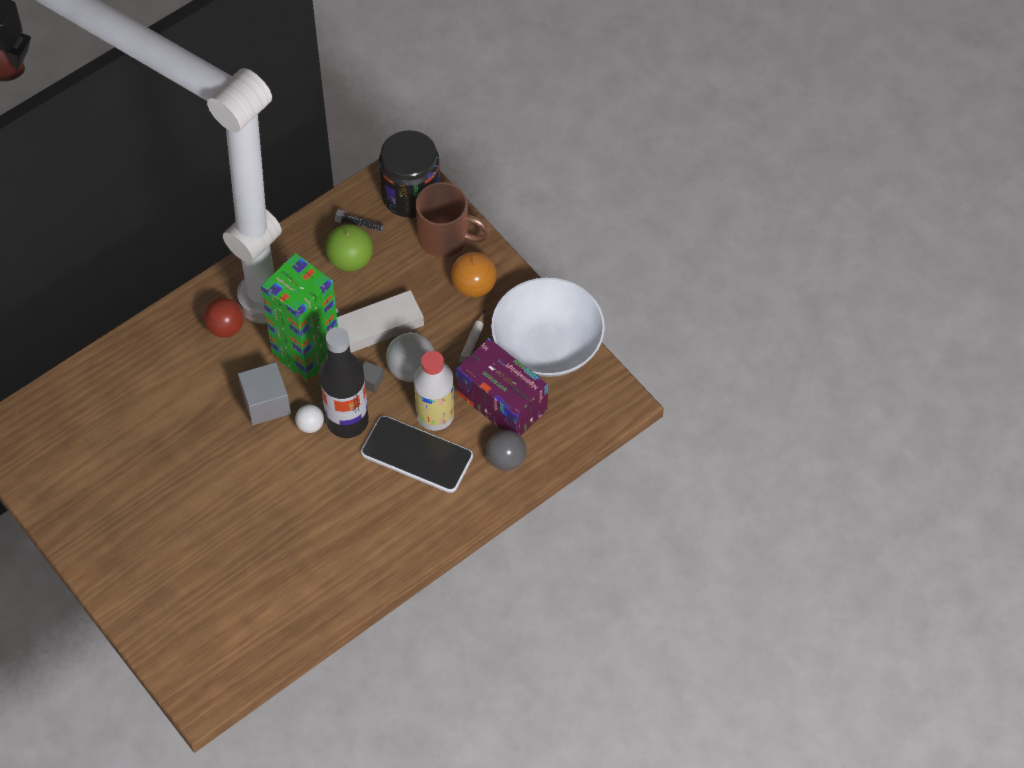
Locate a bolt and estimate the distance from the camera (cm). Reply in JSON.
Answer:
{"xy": [357, 221], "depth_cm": 341.3}

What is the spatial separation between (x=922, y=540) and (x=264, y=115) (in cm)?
135.4

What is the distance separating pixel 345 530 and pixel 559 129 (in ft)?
4.849

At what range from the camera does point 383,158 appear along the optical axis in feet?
10.984

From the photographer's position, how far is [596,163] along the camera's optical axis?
441.1 cm

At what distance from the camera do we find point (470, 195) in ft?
14.353

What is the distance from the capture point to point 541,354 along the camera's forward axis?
3.314 meters

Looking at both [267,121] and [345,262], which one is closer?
[345,262]

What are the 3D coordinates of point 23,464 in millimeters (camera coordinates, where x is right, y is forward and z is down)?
(-681, 3230, 112)

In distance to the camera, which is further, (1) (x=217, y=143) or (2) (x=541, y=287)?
(1) (x=217, y=143)

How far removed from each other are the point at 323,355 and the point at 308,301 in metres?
0.162

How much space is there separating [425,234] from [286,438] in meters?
0.367

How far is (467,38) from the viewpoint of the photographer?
4.555 m

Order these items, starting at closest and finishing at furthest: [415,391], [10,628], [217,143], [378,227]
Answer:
[415,391], [378,227], [217,143], [10,628]

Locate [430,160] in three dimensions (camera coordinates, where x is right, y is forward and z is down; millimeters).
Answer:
(-118, 3347, -323)

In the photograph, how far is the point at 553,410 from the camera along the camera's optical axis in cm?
327.5

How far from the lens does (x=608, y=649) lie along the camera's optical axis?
392.7 centimetres

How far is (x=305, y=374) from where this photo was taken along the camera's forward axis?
10.744 feet
